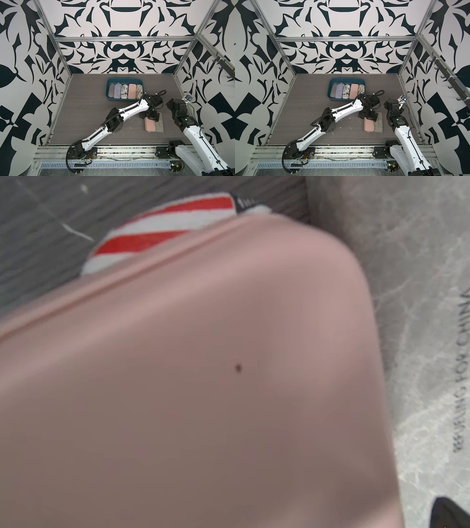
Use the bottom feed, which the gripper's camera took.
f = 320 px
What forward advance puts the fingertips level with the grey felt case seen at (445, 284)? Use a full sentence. Looking down the gripper's axis, the fingertips are behind the grey felt case seen at (445, 284) by 0.023 meters.
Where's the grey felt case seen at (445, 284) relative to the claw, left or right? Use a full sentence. Measured against the claw, the grey felt case seen at (445, 284) lies right.
